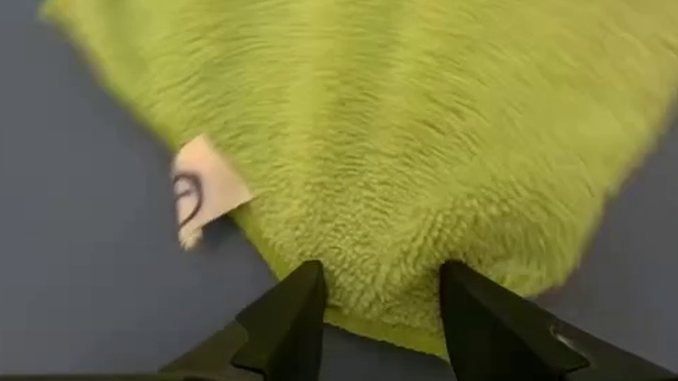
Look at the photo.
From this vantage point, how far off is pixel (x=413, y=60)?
About 0.112 metres
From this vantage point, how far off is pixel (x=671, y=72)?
About 0.111 metres
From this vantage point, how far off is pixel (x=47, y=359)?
About 0.110 metres
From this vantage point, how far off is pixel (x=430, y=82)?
About 0.111 metres
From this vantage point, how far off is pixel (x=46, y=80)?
About 0.125 metres
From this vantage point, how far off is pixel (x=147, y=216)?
About 0.117 metres
